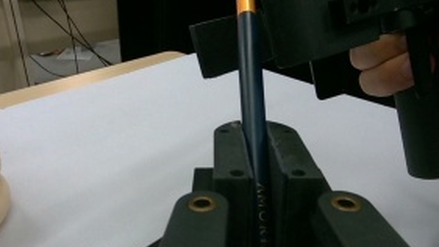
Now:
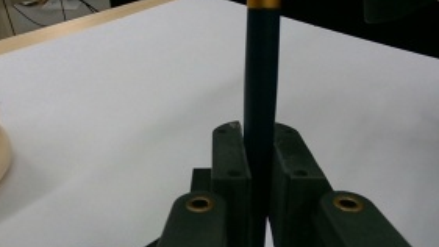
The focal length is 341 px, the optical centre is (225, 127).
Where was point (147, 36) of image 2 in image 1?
[151, 91]
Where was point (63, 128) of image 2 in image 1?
[62, 179]
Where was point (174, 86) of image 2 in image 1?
[172, 140]
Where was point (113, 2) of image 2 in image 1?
[123, 56]
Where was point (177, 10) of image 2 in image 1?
[182, 65]
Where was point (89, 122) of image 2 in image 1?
[88, 173]
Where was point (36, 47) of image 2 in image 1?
[45, 99]
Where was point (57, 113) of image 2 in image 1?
[58, 163]
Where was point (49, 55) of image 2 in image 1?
[56, 107]
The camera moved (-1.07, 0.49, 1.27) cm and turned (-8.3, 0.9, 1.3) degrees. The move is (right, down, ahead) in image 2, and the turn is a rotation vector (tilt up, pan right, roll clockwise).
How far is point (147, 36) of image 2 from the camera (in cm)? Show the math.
Match in image 1: (151, 91)
Lens distortion: small
Corrected for the turn = (151, 91) rotated by (8.3, -0.9, -1.3) degrees = (142, 42)
Parallax in y = 42 - 36 = 6 px, too small to triangulate
Depth by eye ≈ 49.0 cm
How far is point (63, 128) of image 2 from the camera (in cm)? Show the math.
Match in image 1: (62, 179)
Lens distortion: small
Corrected for the turn = (62, 179) rotated by (8.3, -0.9, -1.3) degrees = (58, 133)
Parallax in x = 58 - 63 = -5 px, too small to triangulate
Depth by eye ≈ 31.1 cm
